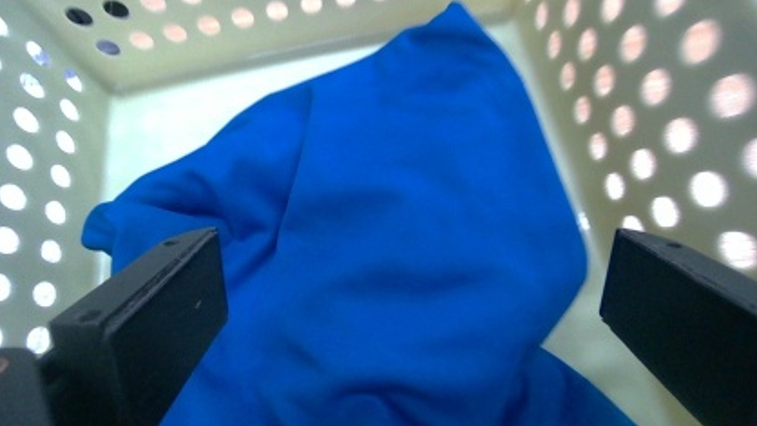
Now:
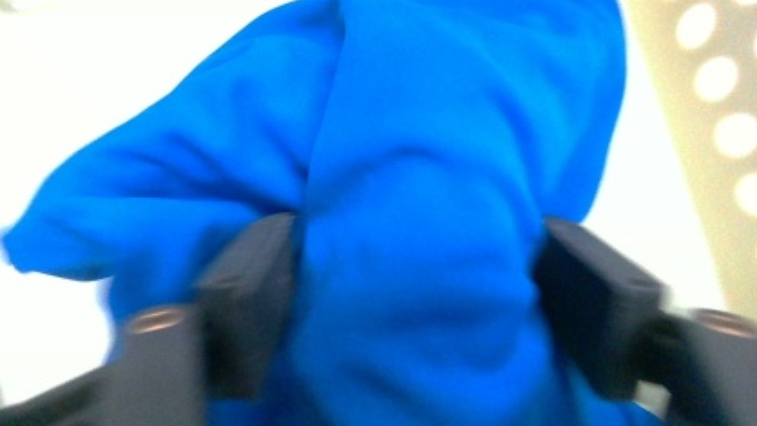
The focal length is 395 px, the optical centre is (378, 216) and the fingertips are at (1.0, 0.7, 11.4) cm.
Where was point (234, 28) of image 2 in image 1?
[247, 105]
